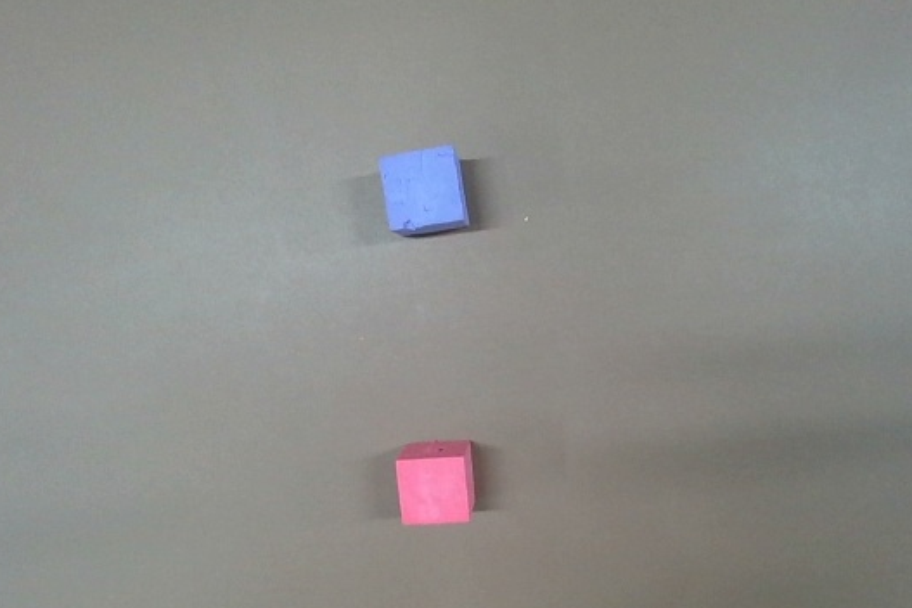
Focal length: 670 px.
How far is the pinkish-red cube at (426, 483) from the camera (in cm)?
56.6
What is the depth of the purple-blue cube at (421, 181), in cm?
52.2
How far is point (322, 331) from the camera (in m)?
0.61
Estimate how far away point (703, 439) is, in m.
0.61
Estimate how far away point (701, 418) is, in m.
0.61
